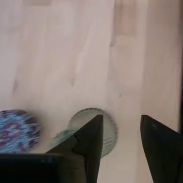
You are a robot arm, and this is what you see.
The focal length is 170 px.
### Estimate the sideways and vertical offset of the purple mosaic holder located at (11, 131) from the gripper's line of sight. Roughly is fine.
The move is 0.12 metres left and 0.05 metres down.

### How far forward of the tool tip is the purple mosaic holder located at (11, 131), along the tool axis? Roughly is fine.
Something like 0.07 metres.

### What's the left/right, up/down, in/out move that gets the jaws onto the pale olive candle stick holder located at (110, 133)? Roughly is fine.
To get to the pale olive candle stick holder located at (110, 133): 0.01 metres left, 0.07 metres down and 0.09 metres forward.

